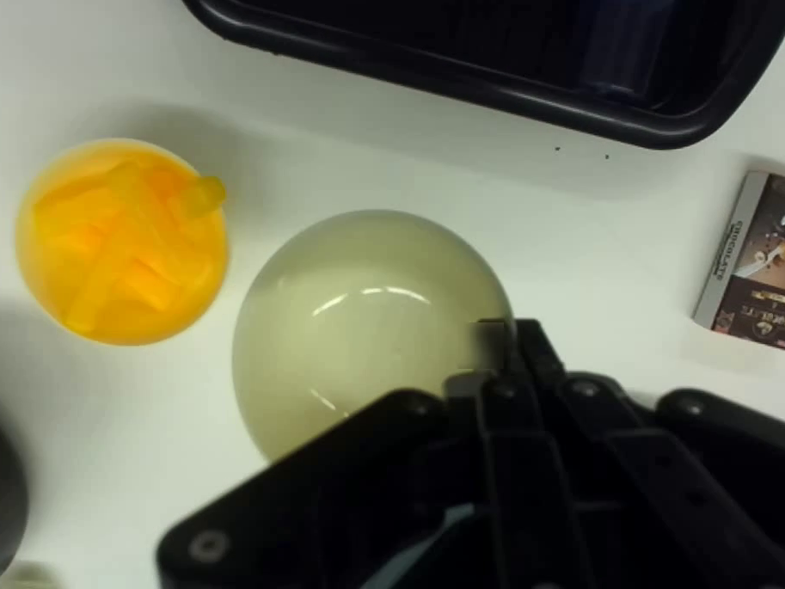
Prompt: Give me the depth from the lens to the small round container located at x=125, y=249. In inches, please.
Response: 9.8 inches or so.

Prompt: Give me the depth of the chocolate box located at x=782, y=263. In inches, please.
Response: 11.4 inches or so.

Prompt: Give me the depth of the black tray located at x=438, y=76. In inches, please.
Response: 9.7 inches or so.

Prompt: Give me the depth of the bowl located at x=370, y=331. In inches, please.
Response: 8.3 inches or so.

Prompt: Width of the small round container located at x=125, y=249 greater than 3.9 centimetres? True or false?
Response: true

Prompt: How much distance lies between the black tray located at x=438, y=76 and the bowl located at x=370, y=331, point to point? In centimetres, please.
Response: Close to 10.5 centimetres.

